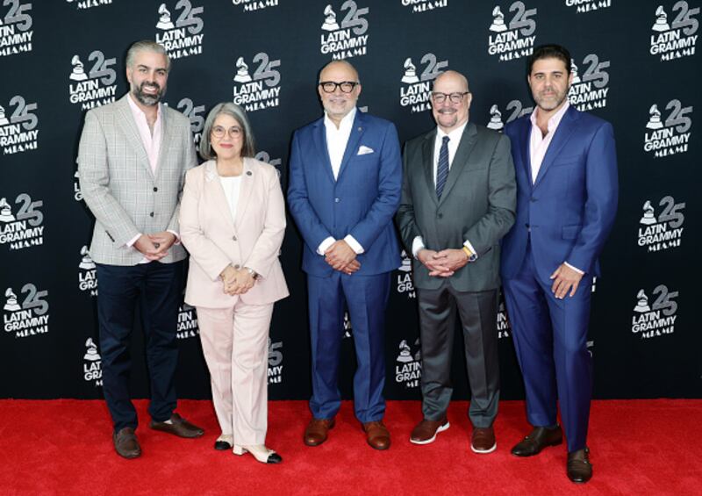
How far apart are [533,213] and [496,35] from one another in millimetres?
1281

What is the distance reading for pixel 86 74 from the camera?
3.96 metres

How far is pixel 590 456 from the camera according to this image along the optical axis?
11.2 ft

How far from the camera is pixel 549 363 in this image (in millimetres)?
3469

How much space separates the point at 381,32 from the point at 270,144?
953mm

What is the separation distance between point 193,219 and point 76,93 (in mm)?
1423

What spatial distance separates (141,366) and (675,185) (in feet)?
11.8

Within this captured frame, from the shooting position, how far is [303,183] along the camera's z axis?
348 centimetres

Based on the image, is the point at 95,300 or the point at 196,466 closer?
the point at 196,466

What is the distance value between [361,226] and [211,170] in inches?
32.1

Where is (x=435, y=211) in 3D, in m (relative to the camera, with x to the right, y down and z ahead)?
(0.44, -0.19, 3.38)

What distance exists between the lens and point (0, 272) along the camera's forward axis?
416cm

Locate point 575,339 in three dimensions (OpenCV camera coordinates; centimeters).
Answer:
(110, 45, 317)

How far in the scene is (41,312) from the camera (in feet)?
13.8

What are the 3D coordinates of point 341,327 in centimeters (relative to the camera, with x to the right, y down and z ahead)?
(-5, 44, 364)

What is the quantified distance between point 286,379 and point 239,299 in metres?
1.18

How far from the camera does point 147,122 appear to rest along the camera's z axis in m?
3.40

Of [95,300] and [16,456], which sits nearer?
[16,456]

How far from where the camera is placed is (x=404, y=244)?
11.5 feet

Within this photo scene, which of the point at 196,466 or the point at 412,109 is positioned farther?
the point at 412,109

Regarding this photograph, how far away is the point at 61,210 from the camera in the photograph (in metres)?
4.11
